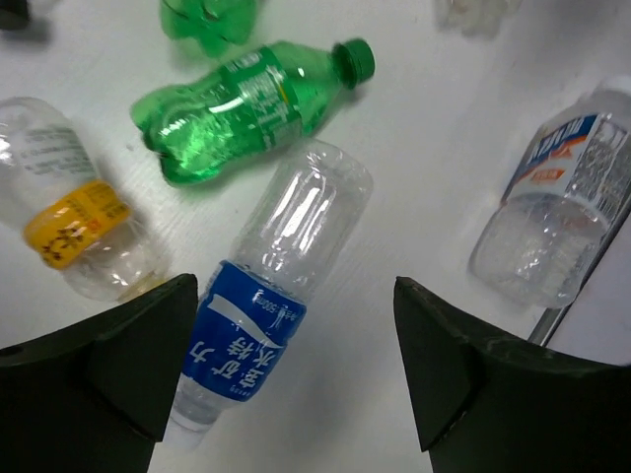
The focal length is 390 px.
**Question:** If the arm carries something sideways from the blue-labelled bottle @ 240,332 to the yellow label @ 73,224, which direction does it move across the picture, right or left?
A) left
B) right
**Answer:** A

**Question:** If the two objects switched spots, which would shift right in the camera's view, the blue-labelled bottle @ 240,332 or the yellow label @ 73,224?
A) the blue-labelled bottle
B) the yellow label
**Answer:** B

